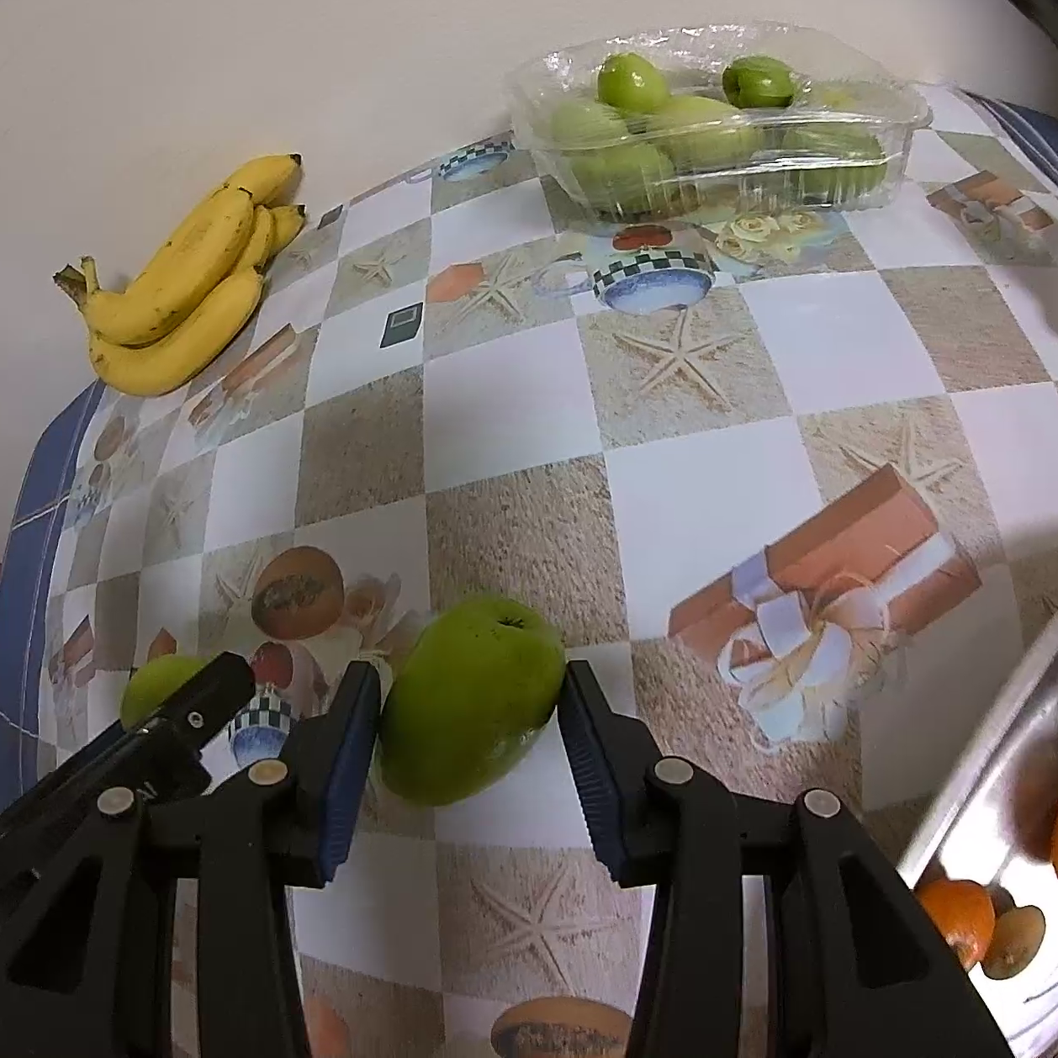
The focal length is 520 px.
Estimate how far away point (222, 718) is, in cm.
13.9
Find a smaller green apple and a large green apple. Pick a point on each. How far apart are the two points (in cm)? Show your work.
Smaller green apple: pixel (160, 676), depth ≈ 15.5 cm
Large green apple: pixel (473, 695), depth ≈ 10.2 cm
Offset across the image ≈ 11.0 cm
Depth offset = 15.5 − 10.2 = 5.3 cm
Total distance = √(offset across the image² + depth offset²) = √(11.0² + 5.3²) = 12.2 cm
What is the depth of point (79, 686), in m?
0.272
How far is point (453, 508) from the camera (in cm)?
18.0
